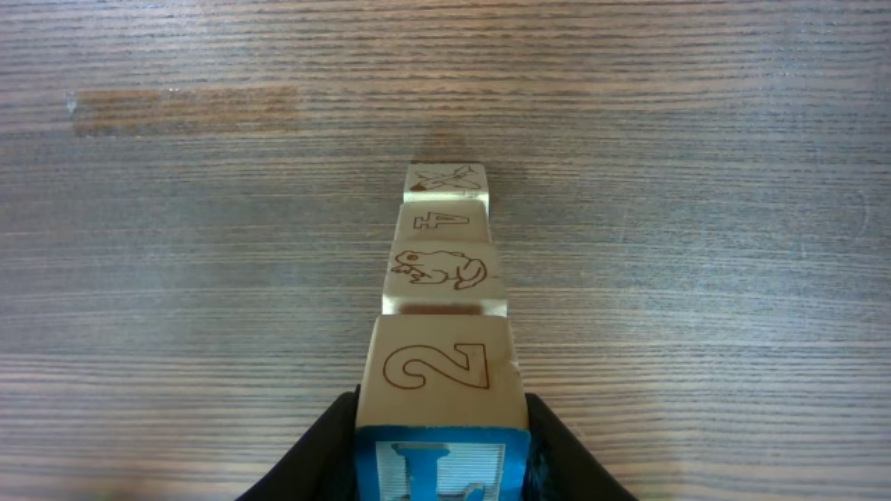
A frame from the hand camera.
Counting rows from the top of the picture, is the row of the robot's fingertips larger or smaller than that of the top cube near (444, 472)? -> Smaller
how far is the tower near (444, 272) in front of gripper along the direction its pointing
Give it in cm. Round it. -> About 3cm
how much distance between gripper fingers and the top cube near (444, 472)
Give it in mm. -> About 16mm
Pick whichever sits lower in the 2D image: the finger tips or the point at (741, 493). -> The point at (741, 493)
